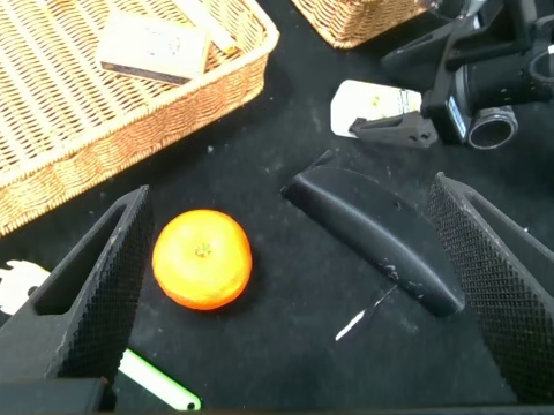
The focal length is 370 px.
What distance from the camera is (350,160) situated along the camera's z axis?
1.229 ft

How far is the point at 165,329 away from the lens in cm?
28.4

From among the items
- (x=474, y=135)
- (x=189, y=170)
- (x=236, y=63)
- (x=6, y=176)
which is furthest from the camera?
(x=474, y=135)

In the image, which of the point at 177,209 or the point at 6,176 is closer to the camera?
the point at 6,176

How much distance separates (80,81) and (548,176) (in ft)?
1.626

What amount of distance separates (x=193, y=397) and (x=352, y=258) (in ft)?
0.566

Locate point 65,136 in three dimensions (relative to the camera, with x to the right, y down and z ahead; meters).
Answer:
(-0.184, -0.062, 0.314)

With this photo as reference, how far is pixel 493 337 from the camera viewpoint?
0.093 m

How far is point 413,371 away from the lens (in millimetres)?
311

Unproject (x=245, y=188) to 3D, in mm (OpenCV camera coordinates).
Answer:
(-29, -17, 341)

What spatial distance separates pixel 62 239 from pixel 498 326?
11.93 inches

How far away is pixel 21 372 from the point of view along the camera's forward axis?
6.2 centimetres

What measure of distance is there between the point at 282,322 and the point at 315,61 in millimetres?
278

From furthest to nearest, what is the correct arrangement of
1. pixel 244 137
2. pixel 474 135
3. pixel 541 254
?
pixel 474 135 → pixel 244 137 → pixel 541 254

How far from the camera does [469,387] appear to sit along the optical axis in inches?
12.44

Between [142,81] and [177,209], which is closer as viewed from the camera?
[177,209]

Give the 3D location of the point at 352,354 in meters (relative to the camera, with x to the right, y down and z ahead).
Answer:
(0.061, 0.120, 0.306)

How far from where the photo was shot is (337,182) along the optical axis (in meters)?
0.322

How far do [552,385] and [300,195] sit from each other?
256 mm

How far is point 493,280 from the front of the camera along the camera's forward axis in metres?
0.092

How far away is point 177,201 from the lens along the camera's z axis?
323 mm

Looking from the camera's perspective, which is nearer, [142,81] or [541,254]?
[541,254]

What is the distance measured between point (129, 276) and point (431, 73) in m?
0.372
